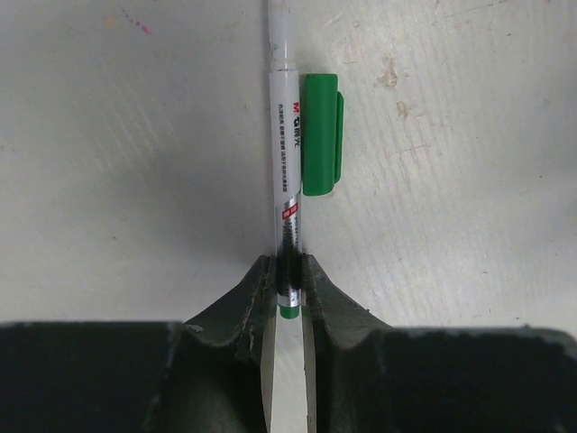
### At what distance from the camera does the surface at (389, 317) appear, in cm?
16.9 cm

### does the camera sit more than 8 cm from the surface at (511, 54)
yes

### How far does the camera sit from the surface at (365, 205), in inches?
5.7 in

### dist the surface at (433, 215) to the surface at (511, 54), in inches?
2.5 in

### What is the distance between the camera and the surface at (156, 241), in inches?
5.7 in

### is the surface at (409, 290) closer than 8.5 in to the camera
yes

